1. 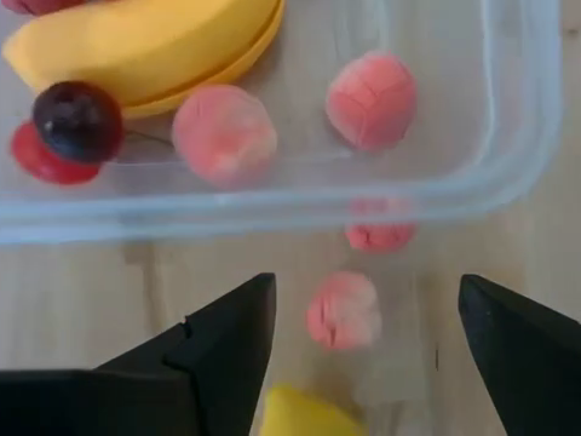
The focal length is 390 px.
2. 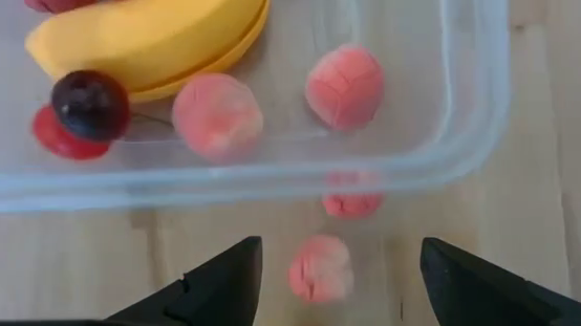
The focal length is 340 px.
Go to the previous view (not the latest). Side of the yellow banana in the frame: left.
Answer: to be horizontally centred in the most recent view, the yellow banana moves right.
